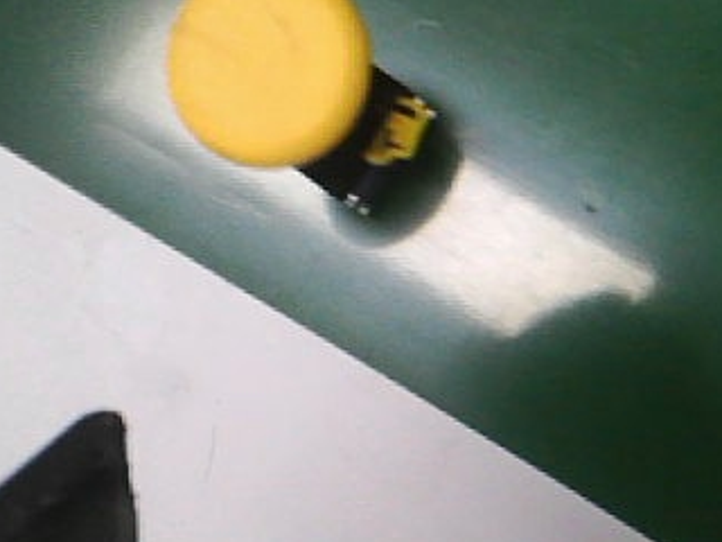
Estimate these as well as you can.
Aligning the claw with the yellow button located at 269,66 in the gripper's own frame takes 3.1 centimeters to the left and 2.6 centimeters up.
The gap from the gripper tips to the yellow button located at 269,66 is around 8.6 centimeters.
